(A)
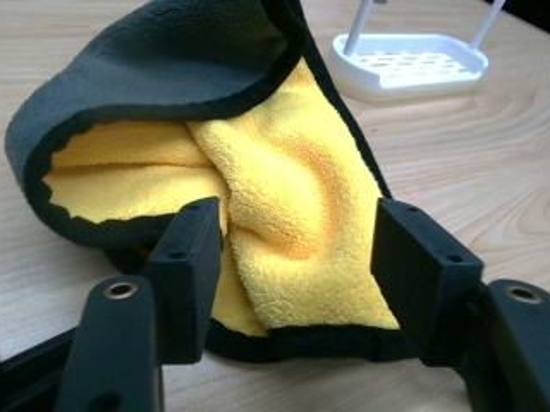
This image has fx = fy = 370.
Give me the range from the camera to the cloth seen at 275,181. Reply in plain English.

Maybe 5.7 inches.

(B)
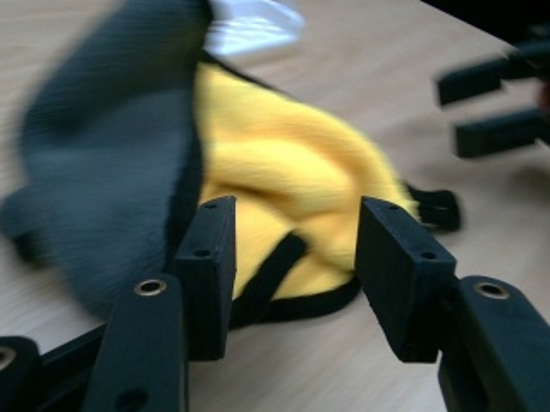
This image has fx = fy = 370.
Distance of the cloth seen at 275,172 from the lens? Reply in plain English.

Close to 6.4 inches.

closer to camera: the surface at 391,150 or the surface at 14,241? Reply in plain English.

The surface at 14,241, it seems.

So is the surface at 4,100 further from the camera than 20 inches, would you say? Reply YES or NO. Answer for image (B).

NO

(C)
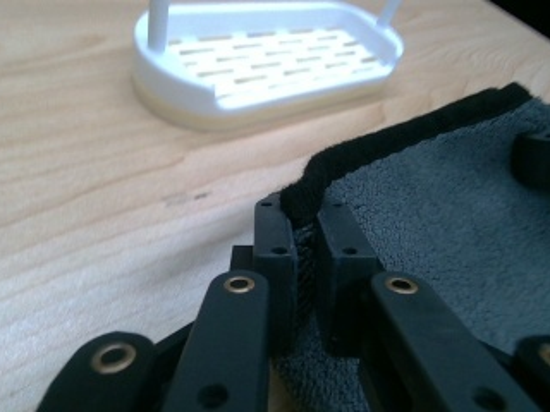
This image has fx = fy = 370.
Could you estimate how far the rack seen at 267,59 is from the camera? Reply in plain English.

Its depth is about 8.1 inches.

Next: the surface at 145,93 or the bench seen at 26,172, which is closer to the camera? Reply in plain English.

The bench seen at 26,172 is closest.

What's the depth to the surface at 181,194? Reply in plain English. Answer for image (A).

The depth is 5.7 inches.

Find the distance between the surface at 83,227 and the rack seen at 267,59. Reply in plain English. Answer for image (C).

Close to 5.3 inches.

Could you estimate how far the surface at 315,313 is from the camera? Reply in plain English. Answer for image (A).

5.5 inches from the camera.

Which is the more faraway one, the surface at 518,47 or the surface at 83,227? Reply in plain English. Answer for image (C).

the surface at 518,47

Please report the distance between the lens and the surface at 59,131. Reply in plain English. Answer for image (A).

Looks like 3.8 inches.

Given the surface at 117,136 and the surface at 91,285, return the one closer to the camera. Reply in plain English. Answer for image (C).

The surface at 91,285 sits closer.

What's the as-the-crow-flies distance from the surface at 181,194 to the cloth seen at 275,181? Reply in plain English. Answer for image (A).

roughly 1.5 inches

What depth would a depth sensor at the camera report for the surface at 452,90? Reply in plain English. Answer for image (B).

About 9.9 inches.

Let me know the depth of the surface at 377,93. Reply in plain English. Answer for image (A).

The camera is 11.6 inches from the surface at 377,93.

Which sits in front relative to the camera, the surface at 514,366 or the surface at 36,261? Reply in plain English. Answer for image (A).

The surface at 514,366, by the look of it.

